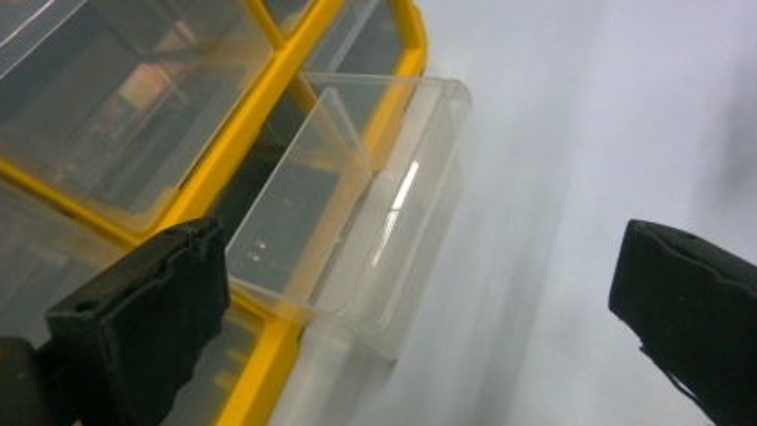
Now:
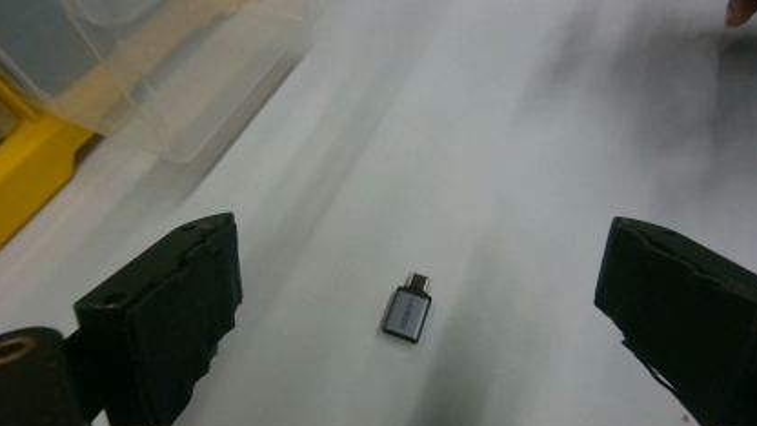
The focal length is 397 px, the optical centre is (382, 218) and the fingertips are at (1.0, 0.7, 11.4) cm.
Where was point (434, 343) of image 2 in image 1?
out of view
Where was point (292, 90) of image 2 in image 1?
[454, 244]
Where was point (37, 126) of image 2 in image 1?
[274, 326]
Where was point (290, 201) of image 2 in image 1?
[482, 367]
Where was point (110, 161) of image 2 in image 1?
[321, 335]
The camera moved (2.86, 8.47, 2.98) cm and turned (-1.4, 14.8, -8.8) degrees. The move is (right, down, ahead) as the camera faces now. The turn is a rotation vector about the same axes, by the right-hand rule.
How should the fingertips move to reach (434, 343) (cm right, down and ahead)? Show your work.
Match in image 1: out of view, so can't triangulate
Depth by eye ≈ 15.1 cm
Right of the camera = (x − centre x) × depth / focal length = (434 − 382) × 15.1 / 397 = 2.0 cm
Down from the camera = (y − centre y) × depth / focal length = (343 − 218) × 15.1 / 397 = 4.8 cm
From the fingertips = (right, down, depth) − fingertips = (2.0, 4.8, 15.1) − (1.0, 0.7, 11.4) = (1.0, 4.1, 3.7) cm
If I closed now, would that point be between the fingertips? no
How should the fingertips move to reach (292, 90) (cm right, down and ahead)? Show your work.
Match in image 1: (454, 244)
Lens distortion: small
Without the rotation = (454, 244) rotated by (1.4, -14.8, 8.8) degrees = (347, 237)
Parallax in y = 237 − 90 = 147 px
Pixels from centre = 237 − 218 = 19 px
Depth = (focal length × move down − pixels from centre × move ahead) / parallax = (397 × 8.47 − 19 × 2.98) / 147 = (3362.59 − 56.62) / 147 = 3305.97 / 147 = 22.5 cm
Right of the camera = (x − centre x) × depth / focal length = (292 − 382) × 22.5 / 397 = -5.1 cm
Down from the camera = (y − centre y) × depth / focal length = (90 − 218) × 22.5 / 397 = -7.3 cm
From the fingertips = (right, down, depth) − fingertips = (-5.1, -7.3, 22.5) − (1.0, 0.7, 11.4) = (-6.1, -8.0, 11.1) cm
If I closed now, would that point be between the fingertips? no
